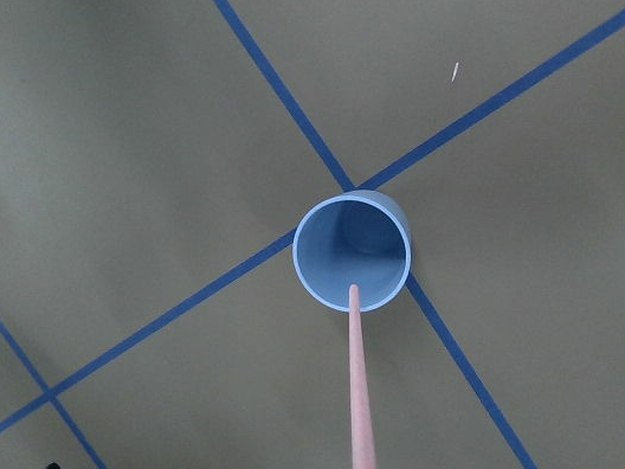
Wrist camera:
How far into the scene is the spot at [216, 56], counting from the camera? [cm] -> Its depth is about 46.0 centimetres.
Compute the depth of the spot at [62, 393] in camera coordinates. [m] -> Close to 0.589 metres.
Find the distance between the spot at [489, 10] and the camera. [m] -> 0.398 metres or so.
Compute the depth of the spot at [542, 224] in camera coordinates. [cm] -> Looks like 42.2 centimetres.
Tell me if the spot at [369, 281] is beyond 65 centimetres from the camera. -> No
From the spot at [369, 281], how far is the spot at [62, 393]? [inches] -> Roughly 15.0 inches.
